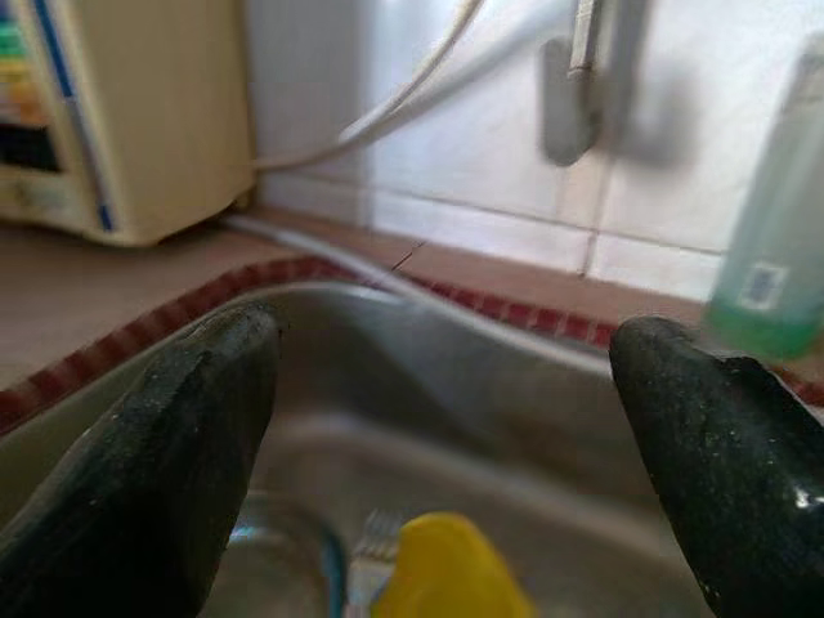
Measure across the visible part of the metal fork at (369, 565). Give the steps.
Physical size ≈ 2.6 cm
Edge pixels: (352, 561), (393, 571)
Apparent size = √((393 − 352)² + (571 − 561)²) = 42 px
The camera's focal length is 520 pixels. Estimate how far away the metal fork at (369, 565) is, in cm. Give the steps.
Distance = focal length × physical size / apparent size = 520 × 2.6 / 42 = 32.2 cm
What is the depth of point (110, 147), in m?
0.334
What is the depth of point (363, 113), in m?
0.425
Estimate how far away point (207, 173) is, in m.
0.410
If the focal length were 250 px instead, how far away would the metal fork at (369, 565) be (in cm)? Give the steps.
Distance = focal length × physical size / apparent size = 250 × 2.6 / 42 = 15.5 cm
